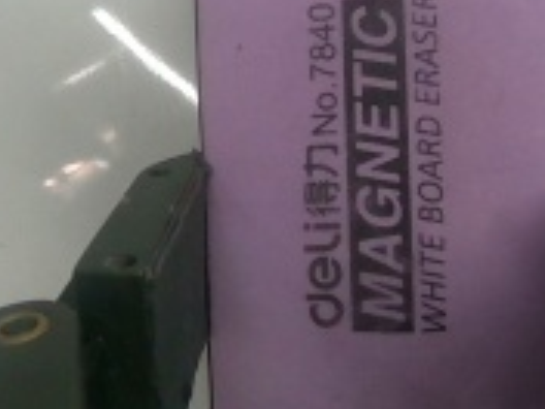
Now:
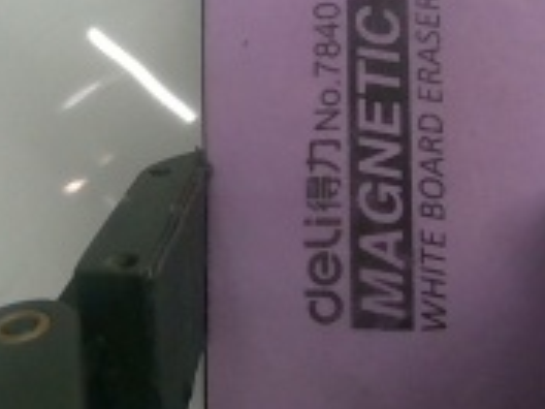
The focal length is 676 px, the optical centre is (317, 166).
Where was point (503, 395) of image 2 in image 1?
moved
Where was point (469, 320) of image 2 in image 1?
moved
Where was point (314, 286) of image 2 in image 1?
moved
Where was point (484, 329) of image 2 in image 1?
moved
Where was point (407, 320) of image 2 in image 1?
moved
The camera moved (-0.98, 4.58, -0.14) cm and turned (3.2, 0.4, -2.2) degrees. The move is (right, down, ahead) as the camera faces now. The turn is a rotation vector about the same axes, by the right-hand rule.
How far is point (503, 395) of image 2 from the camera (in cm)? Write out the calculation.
In image 1: it moved, so can't triangulate
Estimated depth ≈ 8.3 cm
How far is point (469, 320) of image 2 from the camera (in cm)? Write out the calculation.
In image 1: it moved, so can't triangulate
Estimated depth ≈ 8.3 cm
